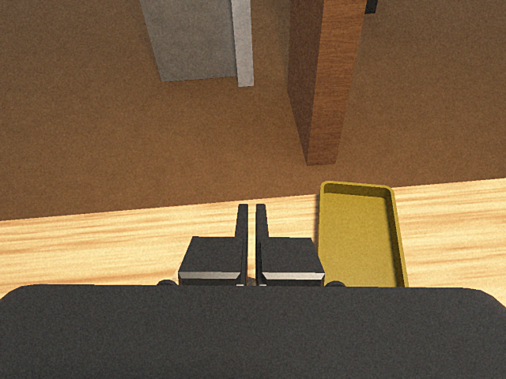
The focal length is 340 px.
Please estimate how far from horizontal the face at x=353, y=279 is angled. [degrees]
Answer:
0
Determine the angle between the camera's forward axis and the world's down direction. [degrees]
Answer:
42
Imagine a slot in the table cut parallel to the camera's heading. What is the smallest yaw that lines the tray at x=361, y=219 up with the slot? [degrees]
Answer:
12
